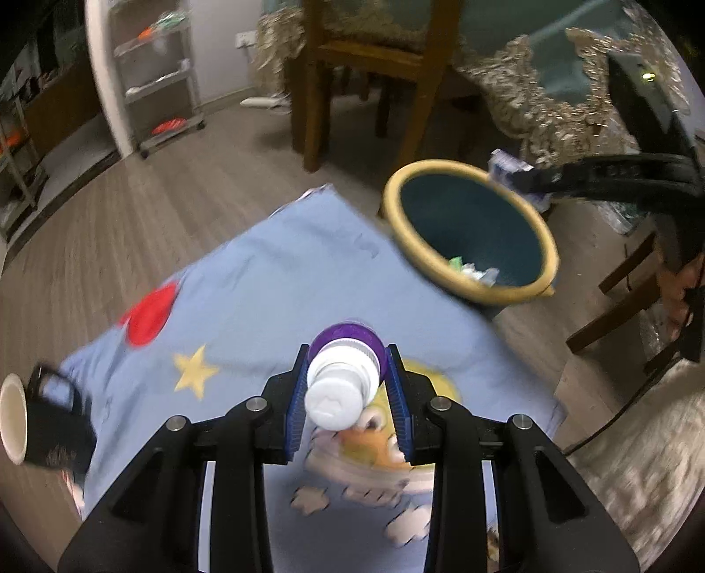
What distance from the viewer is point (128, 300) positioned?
504 mm

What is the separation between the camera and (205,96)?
100.7 cm

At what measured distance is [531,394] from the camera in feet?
0.740

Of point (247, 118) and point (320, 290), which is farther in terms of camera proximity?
point (247, 118)

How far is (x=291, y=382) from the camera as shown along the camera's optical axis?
0.302 feet

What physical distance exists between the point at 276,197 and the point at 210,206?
199 millimetres

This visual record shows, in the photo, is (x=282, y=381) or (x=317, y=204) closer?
(x=282, y=381)

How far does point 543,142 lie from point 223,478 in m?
0.518

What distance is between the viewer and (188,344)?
0.233m

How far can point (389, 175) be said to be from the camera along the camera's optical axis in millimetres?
803

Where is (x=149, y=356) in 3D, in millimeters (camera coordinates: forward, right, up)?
(218, -207, -70)

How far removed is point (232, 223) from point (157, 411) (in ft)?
1.815

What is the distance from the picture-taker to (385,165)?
0.832m

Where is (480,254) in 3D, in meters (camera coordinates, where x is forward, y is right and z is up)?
(0.480, 0.254, 0.068)

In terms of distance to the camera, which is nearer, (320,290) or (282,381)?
(282,381)

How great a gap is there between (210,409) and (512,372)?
30.0 cm

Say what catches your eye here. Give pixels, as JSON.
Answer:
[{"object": "purple spray bottle", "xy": [342, 375]}]

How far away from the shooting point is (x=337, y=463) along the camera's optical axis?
194mm
